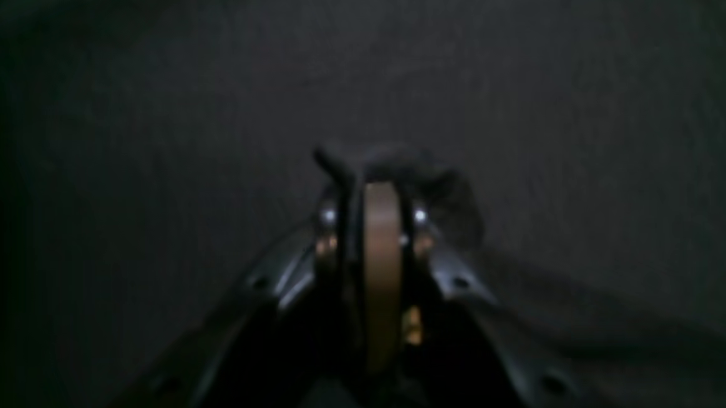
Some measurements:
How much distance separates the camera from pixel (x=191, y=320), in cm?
About 19.8 cm from the camera.

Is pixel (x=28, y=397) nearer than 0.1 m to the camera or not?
No

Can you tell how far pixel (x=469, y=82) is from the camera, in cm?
26.4 cm.

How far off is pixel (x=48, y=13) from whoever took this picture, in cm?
Pixel (x=48, y=13) sits about 25.9 cm away.

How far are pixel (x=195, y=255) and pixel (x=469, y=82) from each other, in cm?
The distance is about 17.6 cm.

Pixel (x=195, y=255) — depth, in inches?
8.3 in from the camera.

